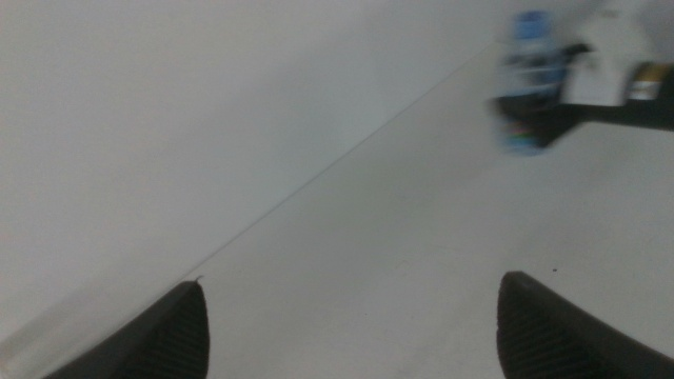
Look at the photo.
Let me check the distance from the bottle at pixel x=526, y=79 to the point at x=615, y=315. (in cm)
That's roughly 23.8 cm.

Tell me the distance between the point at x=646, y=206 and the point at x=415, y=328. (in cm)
roughly 27.9 cm

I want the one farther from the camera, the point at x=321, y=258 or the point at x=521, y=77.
The point at x=321, y=258 is the farther one.

